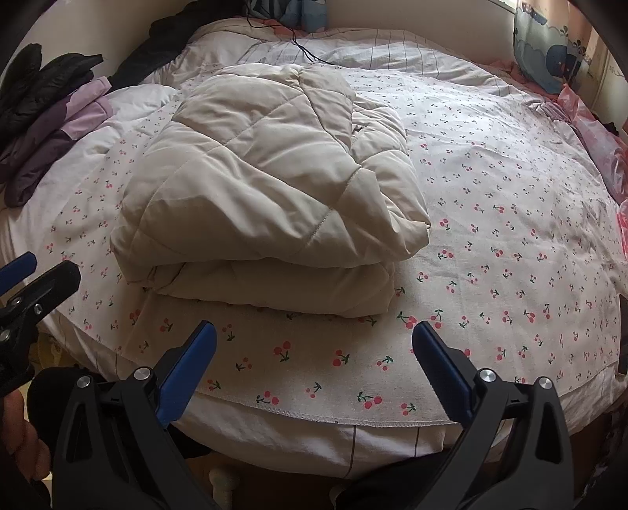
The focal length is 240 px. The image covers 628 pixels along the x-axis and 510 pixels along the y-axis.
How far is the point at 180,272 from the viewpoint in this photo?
0.616 ft

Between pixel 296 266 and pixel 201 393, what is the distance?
0.424 ft

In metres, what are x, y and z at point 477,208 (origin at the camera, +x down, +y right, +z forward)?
(-0.062, 0.211, 0.257)

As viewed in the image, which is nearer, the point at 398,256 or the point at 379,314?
the point at 398,256

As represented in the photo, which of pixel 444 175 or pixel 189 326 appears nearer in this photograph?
pixel 189 326

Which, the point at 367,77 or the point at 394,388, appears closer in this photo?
the point at 394,388

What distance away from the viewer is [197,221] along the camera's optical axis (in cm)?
12.8

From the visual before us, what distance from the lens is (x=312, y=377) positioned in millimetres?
166

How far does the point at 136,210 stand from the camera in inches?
5.13

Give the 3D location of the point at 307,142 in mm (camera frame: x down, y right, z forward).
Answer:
(-82, -4, 161)

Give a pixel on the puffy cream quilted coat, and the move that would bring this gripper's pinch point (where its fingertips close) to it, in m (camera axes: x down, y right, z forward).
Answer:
[271, 195], offset (-0.073, -0.026, 0.012)

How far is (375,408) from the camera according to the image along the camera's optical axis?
0.494 ft

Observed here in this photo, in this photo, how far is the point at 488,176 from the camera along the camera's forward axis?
283 mm

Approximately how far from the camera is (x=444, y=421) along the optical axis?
0.451ft

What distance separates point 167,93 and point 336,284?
0.66m

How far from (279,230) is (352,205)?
0.151ft

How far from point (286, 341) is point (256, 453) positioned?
0.330ft

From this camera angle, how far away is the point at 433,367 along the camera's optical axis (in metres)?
0.08
